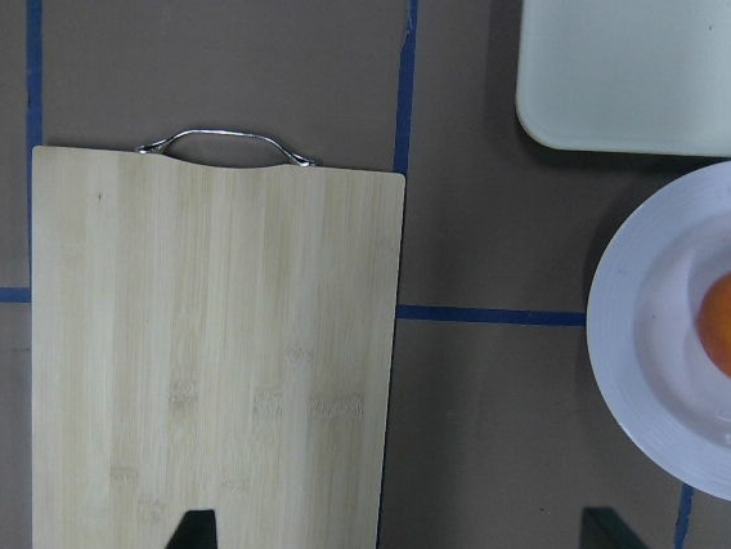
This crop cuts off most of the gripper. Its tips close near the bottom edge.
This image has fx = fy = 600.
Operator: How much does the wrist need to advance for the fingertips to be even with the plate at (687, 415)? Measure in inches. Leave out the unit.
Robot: 10.6
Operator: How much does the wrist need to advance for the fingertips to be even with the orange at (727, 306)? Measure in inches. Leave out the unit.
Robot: 9.7
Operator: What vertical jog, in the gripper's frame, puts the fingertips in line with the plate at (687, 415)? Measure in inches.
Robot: down 1.9
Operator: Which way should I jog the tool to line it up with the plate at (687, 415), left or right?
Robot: right
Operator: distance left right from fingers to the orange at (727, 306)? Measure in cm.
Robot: right 24.5
